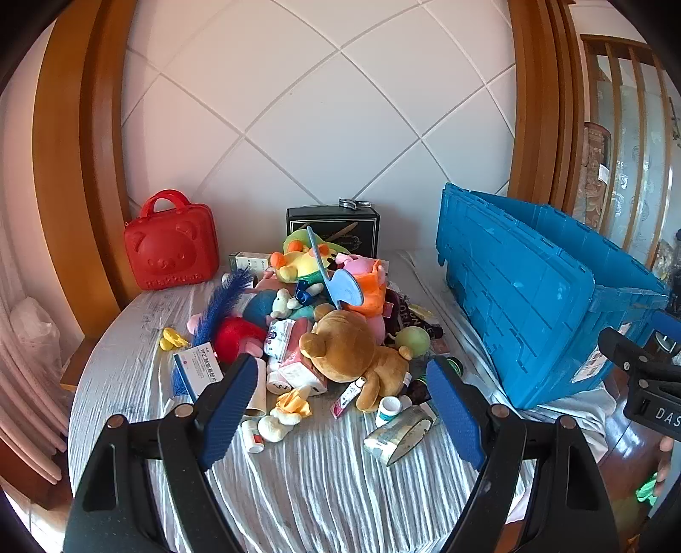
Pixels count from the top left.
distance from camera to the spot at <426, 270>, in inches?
Roughly 32.9 in.
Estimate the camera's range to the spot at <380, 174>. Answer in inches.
Roughly 32.1 in.
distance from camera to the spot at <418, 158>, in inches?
Roughly 31.9 in.
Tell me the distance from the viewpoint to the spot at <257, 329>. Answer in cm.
Roughly 46.3 cm.
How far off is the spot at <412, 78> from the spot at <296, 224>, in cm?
Roughly 64.4 cm.
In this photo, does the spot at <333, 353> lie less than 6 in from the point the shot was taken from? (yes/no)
No.
